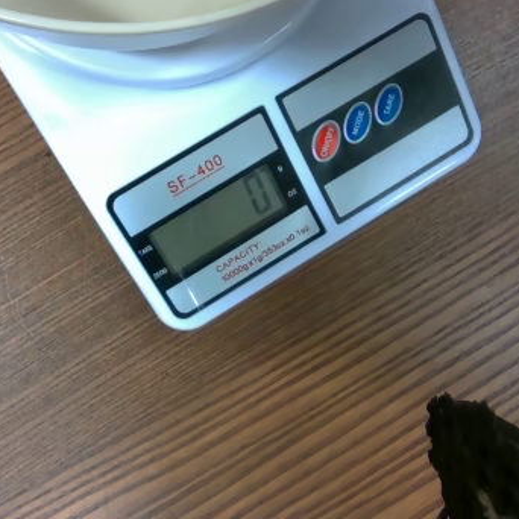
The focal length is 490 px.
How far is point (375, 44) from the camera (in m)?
0.184
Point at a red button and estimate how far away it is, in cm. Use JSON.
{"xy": [327, 141], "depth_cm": 18.8}
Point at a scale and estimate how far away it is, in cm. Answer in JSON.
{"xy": [242, 140], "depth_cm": 18.1}
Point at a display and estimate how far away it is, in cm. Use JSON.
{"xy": [246, 202], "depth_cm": 18.7}
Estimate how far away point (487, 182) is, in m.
0.220
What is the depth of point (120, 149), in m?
0.175
